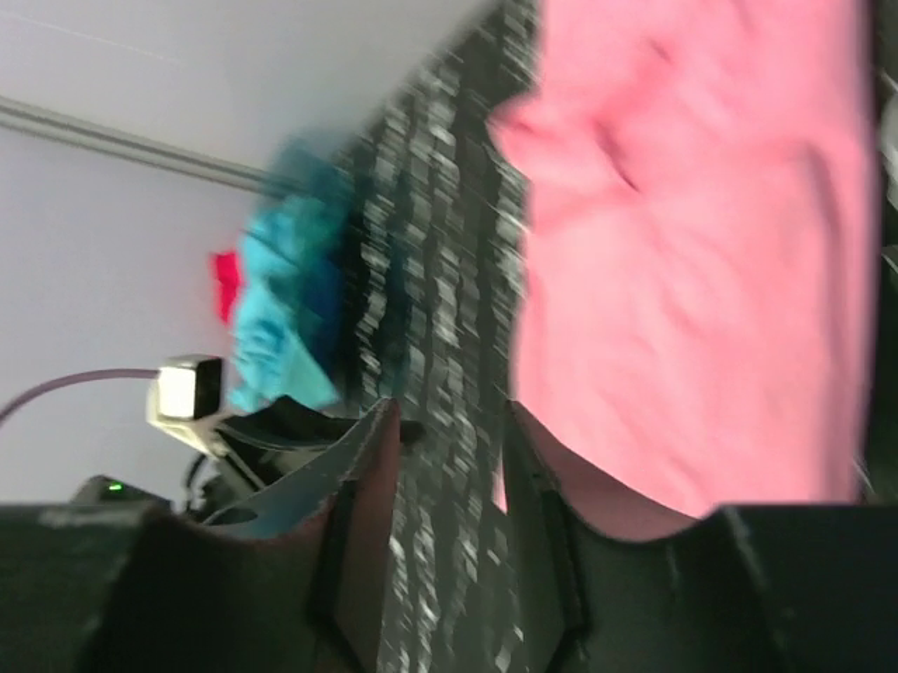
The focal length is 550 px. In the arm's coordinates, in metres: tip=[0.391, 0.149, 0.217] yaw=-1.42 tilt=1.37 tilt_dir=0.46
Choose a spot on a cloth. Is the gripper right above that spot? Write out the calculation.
Cloth: at (691, 136)
Going straight down, the gripper lands at: (779, 456)
Gap right in the picture ≈ -0.006 m
Gap up in the picture ≈ 0.172 m
Picture right, in the arm's axes = (cos(yaw), sin(yaw)) = (cos(-1.42), sin(-1.42)) = (0.150, -0.989)
Picture up, in the arm's axes = (-sin(yaw), cos(yaw)) = (0.989, 0.150)
Move = gap right × picture right + gap up × picture up = -0.006 × (0.150, -0.989) + 0.172 × (0.989, 0.150) = (0.169, 0.032) m
Target = tip + move = (0.391, 0.149) + (0.169, 0.032) = (0.560, 0.181) m
Distance to move = √(0.169² + 0.032²) = 0.172 m
Lined up (within 0.02 m)? 0.172 ≥ 0.02, so no
